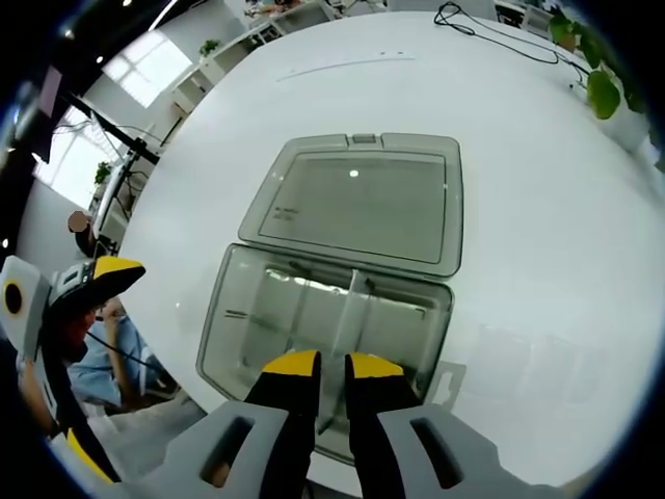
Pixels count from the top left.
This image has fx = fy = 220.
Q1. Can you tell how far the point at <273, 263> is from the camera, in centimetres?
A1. about 18.3 centimetres

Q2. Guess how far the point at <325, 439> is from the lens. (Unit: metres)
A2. about 0.128 metres

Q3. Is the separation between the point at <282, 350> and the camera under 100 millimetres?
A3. no

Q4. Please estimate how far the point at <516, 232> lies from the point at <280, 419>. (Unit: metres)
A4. about 0.190 metres

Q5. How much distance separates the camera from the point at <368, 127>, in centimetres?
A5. about 21.0 centimetres

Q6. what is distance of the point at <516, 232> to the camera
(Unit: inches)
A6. about 5.0 inches

